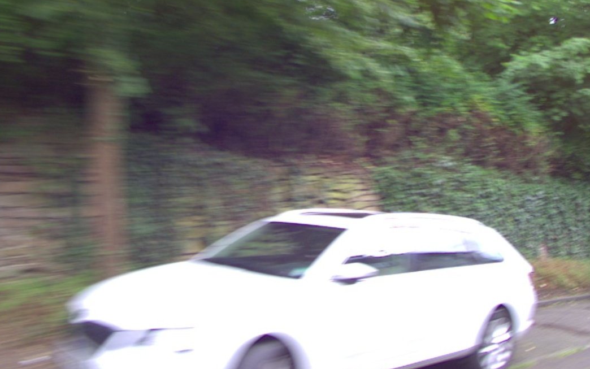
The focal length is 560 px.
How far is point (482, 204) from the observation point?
11.2 m

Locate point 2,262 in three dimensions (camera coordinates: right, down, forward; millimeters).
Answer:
(-3090, 792, 5743)

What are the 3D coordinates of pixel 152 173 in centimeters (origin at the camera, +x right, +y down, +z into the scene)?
(-179, -13, 697)

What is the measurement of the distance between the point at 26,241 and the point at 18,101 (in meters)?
1.55

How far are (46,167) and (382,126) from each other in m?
5.66

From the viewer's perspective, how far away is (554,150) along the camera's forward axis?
13163 mm

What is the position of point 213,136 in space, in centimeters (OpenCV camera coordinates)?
(-129, -72, 893)

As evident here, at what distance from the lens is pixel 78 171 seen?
6354 millimetres

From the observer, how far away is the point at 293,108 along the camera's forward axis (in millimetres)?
8853

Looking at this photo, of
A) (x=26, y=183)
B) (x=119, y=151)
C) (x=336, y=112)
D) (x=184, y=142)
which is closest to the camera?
(x=26, y=183)

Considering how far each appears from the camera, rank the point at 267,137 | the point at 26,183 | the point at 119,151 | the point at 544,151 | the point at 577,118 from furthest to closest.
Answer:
1. the point at 577,118
2. the point at 544,151
3. the point at 267,137
4. the point at 119,151
5. the point at 26,183

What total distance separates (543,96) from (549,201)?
229 cm

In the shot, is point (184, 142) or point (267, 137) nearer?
point (184, 142)

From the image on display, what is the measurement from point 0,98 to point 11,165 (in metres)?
0.76

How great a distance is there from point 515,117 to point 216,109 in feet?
22.5

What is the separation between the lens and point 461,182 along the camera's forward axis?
35.9 feet

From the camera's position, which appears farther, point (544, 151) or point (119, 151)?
point (544, 151)

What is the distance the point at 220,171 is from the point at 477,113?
19.3 ft

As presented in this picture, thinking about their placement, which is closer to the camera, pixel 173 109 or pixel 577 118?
pixel 173 109

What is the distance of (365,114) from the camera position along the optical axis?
9.41 m

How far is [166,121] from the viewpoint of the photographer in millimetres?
6992

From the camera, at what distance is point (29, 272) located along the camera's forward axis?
5.95 metres

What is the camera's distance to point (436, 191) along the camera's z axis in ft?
34.5
